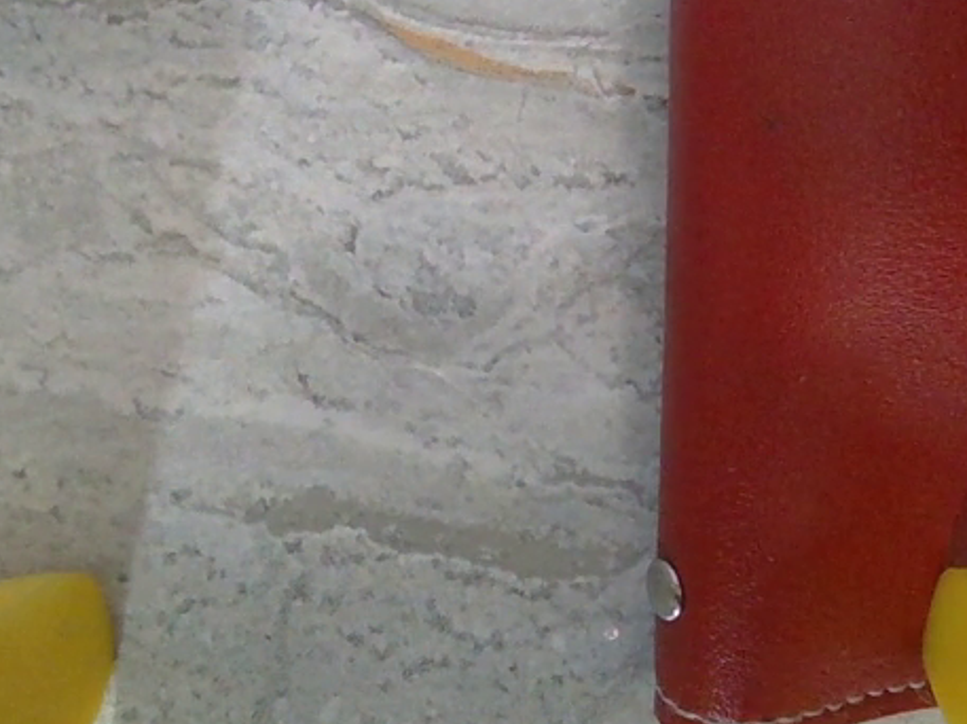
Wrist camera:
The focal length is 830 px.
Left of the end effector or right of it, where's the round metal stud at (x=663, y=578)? Confirmed: right.
